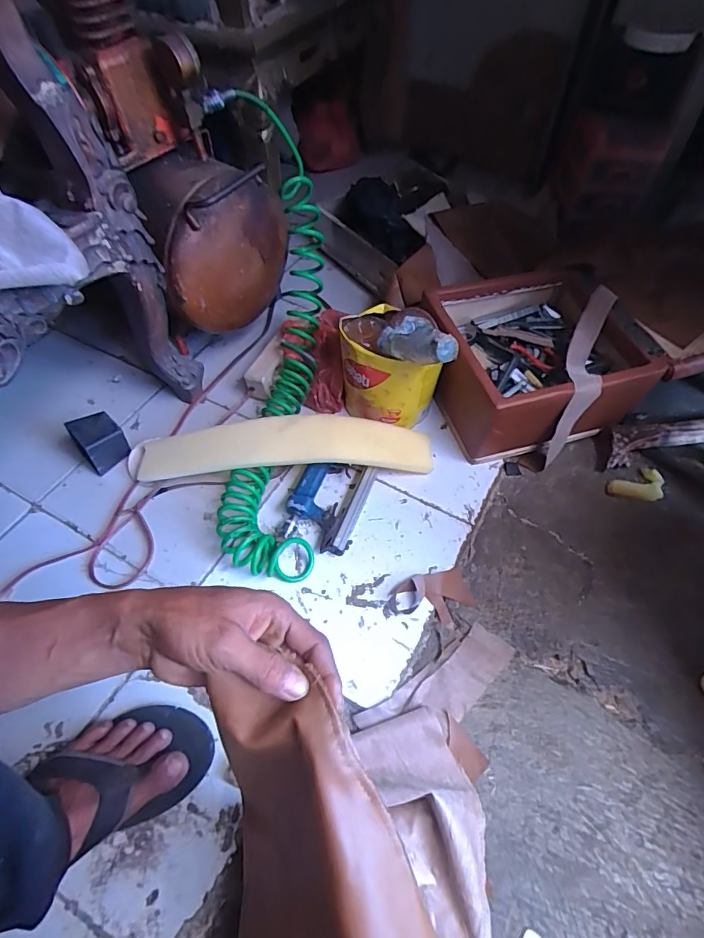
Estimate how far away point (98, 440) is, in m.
0.73
